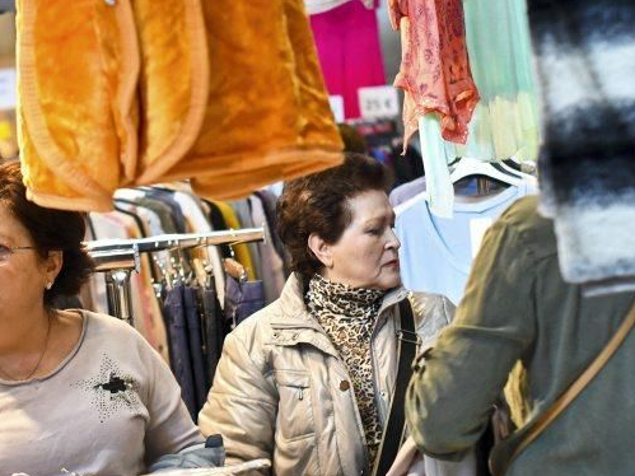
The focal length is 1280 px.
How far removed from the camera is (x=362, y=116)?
257 inches

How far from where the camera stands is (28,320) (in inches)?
123

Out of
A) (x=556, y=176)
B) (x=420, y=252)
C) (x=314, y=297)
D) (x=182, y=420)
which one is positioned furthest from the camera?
(x=420, y=252)

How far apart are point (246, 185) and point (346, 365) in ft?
6.00

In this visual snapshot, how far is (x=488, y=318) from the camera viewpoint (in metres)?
2.41

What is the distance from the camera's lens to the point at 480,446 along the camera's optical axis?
285 centimetres

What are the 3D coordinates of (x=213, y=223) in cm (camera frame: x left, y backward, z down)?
(44, -541, -6)

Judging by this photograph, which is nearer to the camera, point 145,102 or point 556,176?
point 556,176

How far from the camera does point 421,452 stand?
110 inches

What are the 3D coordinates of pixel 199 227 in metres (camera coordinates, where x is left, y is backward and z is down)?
(0.48, -5.19, -0.04)

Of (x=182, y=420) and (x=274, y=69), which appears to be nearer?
(x=274, y=69)

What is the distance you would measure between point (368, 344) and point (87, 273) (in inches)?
34.4

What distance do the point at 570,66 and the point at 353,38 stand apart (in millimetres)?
5036

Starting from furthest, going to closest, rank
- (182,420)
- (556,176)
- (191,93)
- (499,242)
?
(182,420)
(499,242)
(191,93)
(556,176)

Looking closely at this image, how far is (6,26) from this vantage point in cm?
543

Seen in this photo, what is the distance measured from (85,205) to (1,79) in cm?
395

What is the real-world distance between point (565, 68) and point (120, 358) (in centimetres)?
198

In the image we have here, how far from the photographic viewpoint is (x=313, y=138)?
192 centimetres

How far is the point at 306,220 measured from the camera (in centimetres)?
400

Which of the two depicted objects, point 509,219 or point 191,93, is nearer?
point 191,93

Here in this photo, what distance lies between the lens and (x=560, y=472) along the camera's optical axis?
96.0 inches

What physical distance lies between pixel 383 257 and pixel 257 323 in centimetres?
45

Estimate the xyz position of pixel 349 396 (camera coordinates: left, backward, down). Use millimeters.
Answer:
(-90, -3625, 447)
